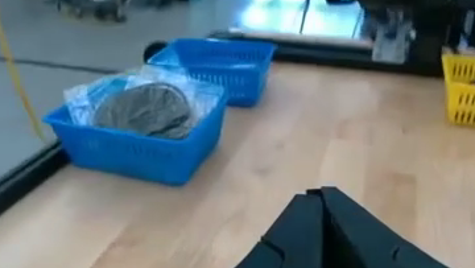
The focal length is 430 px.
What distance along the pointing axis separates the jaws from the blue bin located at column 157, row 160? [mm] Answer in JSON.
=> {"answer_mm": 271}
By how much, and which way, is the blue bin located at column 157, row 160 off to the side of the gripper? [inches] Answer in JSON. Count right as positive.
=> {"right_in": -4.9}
